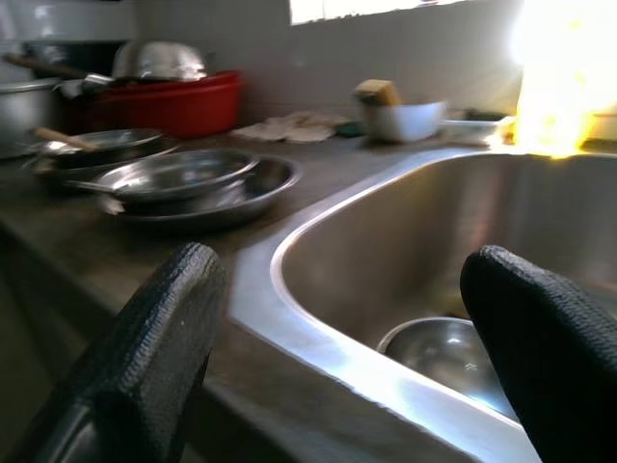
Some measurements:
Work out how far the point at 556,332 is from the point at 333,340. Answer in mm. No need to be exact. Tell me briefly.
Roughly 138 mm in a straight line.
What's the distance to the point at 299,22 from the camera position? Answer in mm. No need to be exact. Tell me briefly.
It's roughly 790 mm from the lens.
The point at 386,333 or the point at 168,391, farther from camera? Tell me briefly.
My answer is the point at 386,333.
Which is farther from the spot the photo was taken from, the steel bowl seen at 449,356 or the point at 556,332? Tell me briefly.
The steel bowl seen at 449,356, by depth.
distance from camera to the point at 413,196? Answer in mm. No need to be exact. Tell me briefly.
It's 476 mm away.
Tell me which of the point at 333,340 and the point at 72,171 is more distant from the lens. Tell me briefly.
The more distant is the point at 72,171.
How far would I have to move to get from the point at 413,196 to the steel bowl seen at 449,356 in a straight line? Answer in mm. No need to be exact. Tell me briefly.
186 mm or so.
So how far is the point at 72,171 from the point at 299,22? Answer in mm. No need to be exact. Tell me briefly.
550 mm or so.
